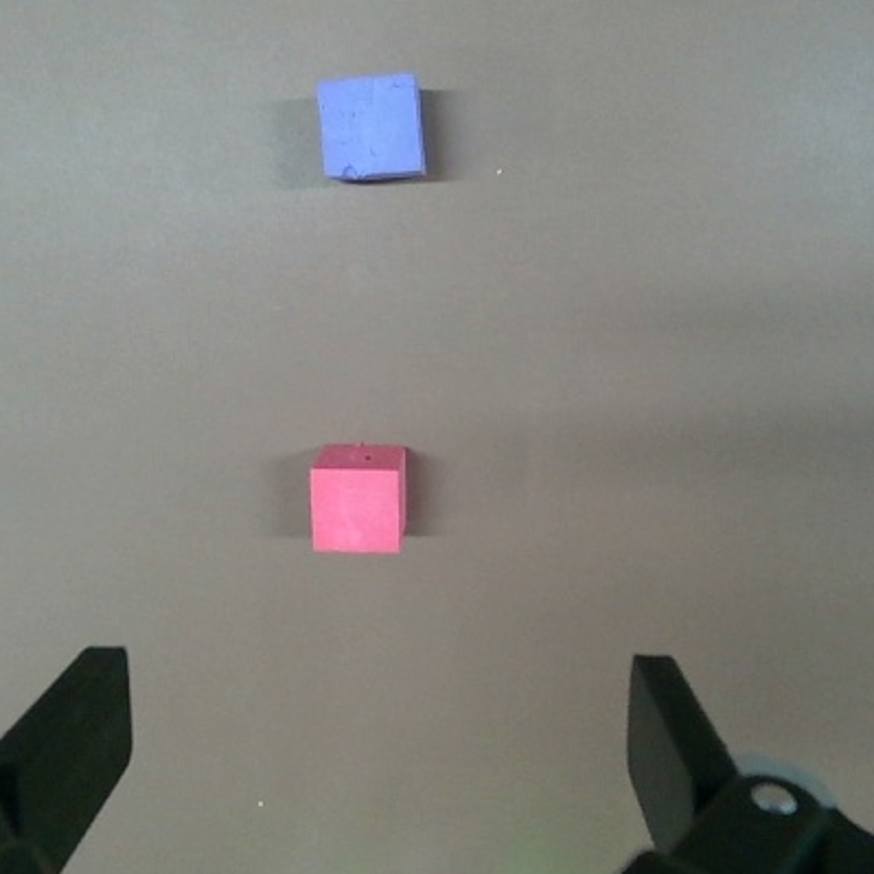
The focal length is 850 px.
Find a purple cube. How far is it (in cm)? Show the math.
Position in the image: (373, 125)
Endpoints: (367, 75), (375, 180)
Apparent size = √((375 - 367)² + (180 - 75)²) = 105 px
Actual size ≈ 6.3 cm
Distance = focal length · actual size / apparent size = 850 · 6.3 / 105 = 51.0 cm
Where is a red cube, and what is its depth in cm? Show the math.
Position in the image: (360, 502)
Endpoints: (359, 445), (359, 553)
Apparent size = 553 - 445 = 108 px
Actual size ≈ 7.6 cm
Distance = focal length · actual size / apparent size = 850 · 7.6 / 108 = 59.8 cm
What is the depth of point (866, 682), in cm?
64.5
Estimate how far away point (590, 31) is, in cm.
56.3
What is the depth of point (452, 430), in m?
0.62
